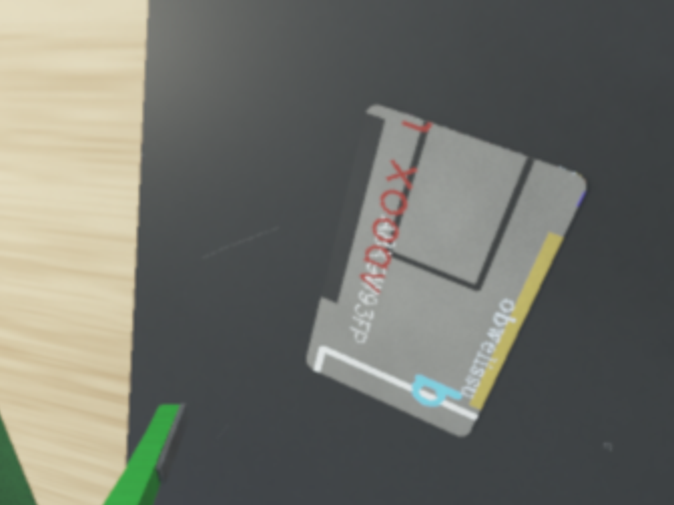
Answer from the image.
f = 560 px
What planar nudge makes the fingers point straight at the point at (640, 27)? -> Right by 4 centimetres and up by 6 centimetres.
What does the arm have to do, in the gripper's frame, to bring its fingertips to the card at pixel (436, 265)? -> Right by 1 centimetre, up by 0 centimetres and forward by 5 centimetres.
How would you describe where the point at (354, 251) is, relative to the fingers, on all three gripper axes? -> Left by 2 centimetres, up by 0 centimetres and forward by 6 centimetres.
What's the forward offset of the point at (640, 27) from the fingertips along the tool axis? -> About 4 centimetres.
